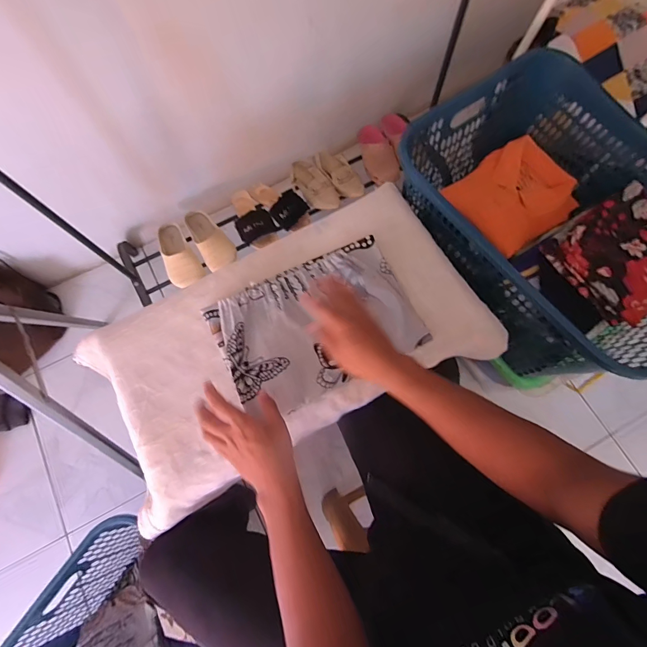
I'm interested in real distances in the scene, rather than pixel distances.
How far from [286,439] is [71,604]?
2.651 ft

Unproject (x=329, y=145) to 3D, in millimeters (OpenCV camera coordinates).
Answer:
(20, -650, 1340)

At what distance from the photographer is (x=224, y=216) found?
4.435 feet

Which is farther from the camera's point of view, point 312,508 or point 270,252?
point 312,508

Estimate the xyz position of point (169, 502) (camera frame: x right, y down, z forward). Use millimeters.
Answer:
(-239, 277, 564)

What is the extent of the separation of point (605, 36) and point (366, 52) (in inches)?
22.33

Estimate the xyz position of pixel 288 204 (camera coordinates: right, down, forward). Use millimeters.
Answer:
(-110, -370, 1138)

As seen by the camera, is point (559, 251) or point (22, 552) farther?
point (22, 552)

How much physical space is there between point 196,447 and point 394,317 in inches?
15.04

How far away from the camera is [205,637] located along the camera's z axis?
525 mm

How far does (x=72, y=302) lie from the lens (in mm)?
1274

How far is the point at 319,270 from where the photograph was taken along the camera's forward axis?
641mm

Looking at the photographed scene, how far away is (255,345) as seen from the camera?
59.8cm

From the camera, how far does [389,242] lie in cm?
68.4

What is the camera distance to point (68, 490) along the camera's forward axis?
1100 millimetres

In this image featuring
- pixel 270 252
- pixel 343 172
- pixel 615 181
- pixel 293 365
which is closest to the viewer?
pixel 293 365

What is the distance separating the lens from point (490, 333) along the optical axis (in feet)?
2.098

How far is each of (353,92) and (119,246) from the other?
896 millimetres

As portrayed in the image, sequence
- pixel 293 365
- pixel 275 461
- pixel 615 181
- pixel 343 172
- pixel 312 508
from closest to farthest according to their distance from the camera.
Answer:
1. pixel 275 461
2. pixel 293 365
3. pixel 615 181
4. pixel 312 508
5. pixel 343 172

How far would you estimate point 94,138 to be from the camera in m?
0.936

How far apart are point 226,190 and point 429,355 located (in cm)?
102.8

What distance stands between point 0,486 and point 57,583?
555 mm

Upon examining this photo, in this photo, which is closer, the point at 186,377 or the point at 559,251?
the point at 186,377
